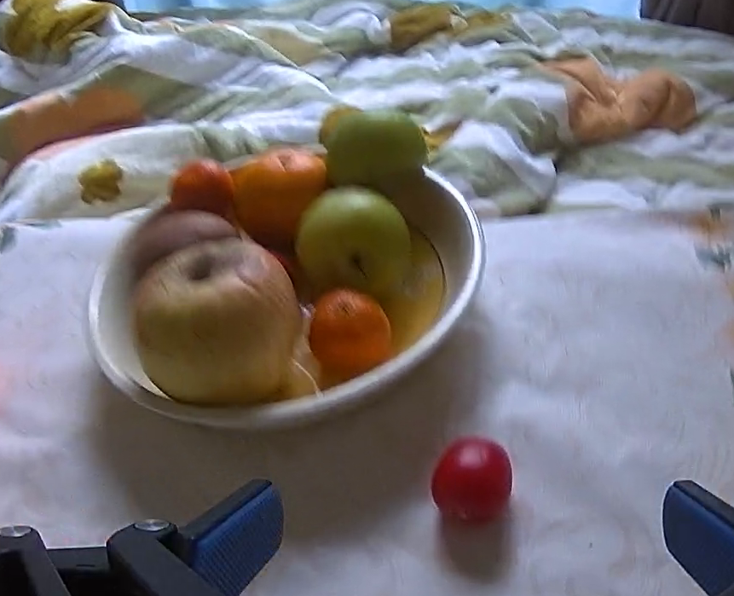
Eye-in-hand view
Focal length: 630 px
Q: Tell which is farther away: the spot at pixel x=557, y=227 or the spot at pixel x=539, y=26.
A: the spot at pixel x=539, y=26
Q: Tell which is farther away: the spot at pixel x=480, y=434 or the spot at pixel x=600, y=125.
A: the spot at pixel x=600, y=125
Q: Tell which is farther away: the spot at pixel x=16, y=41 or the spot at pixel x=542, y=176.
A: the spot at pixel x=16, y=41
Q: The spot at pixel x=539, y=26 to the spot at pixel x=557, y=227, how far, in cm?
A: around 80.9 cm
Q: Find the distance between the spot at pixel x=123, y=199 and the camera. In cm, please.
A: around 76.2 cm
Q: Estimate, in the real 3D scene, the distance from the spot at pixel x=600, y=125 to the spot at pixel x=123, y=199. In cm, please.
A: around 61.6 cm
